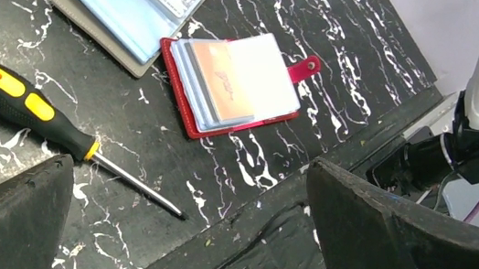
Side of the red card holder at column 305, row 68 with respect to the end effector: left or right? right
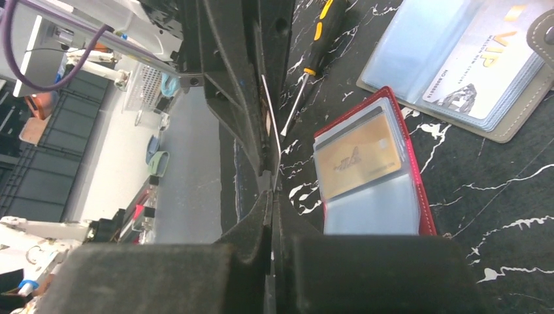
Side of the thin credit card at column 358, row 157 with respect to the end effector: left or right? right
